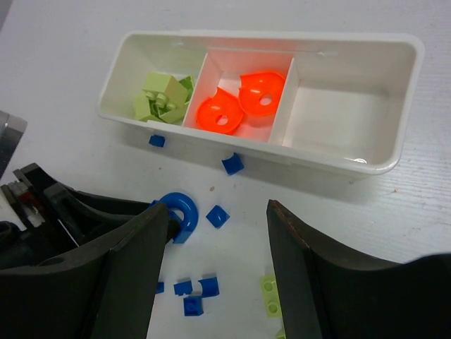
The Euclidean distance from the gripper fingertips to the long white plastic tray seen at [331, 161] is 3.4 inches.
